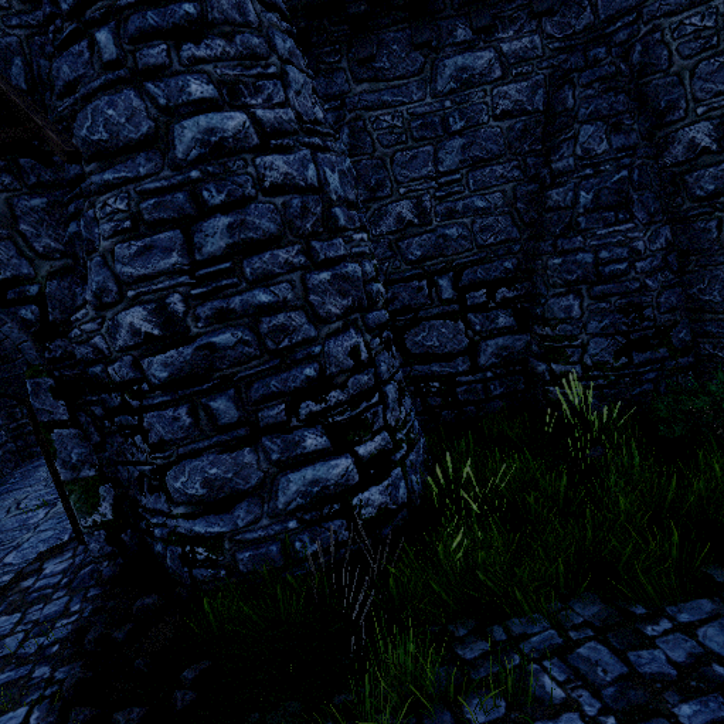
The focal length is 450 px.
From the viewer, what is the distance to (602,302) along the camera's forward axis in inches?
296

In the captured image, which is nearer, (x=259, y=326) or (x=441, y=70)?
(x=259, y=326)

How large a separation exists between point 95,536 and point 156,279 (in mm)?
3651

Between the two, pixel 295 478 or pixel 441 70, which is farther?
pixel 441 70

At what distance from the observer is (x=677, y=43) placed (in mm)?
7160

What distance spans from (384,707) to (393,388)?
12.0ft

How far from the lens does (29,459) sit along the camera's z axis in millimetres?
12894

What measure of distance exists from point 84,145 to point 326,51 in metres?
4.82

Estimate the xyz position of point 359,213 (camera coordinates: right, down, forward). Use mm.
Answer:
(-51, -2075, 6423)

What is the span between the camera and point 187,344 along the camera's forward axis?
5105 mm

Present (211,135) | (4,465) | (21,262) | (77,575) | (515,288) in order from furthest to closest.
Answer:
1. (4,465)
2. (515,288)
3. (77,575)
4. (21,262)
5. (211,135)

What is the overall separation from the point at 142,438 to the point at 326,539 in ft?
8.58

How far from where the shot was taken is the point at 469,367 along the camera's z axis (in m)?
9.13

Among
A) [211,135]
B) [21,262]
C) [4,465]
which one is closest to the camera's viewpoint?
[211,135]

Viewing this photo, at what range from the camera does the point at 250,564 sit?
5.32m

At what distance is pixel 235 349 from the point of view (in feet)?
17.1

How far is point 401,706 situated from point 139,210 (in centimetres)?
534

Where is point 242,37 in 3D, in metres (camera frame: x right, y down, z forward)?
(-1.37, -3.69, 5.26)

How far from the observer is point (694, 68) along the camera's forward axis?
7.10 meters

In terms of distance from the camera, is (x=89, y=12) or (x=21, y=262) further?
(x=21, y=262)

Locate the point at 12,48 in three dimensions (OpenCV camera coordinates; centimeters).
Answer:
(-399, -356, 520)

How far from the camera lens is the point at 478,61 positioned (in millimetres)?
8020

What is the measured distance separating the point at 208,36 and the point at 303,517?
18.4 ft
